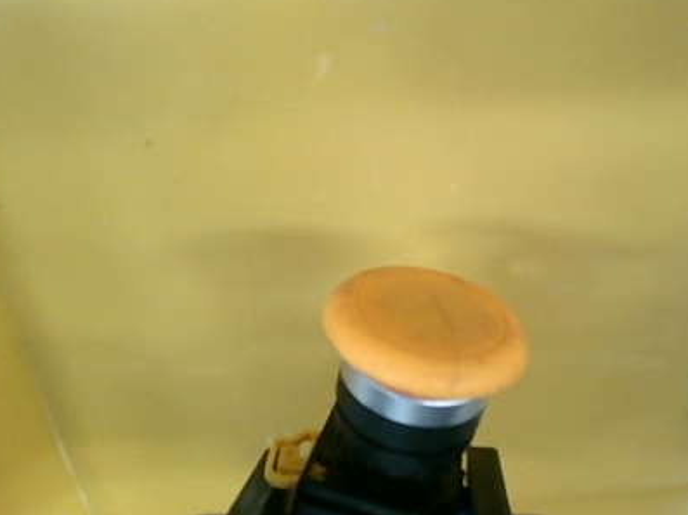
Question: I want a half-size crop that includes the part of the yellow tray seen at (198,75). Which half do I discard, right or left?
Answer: right

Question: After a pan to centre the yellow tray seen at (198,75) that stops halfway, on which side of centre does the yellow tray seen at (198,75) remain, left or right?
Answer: left

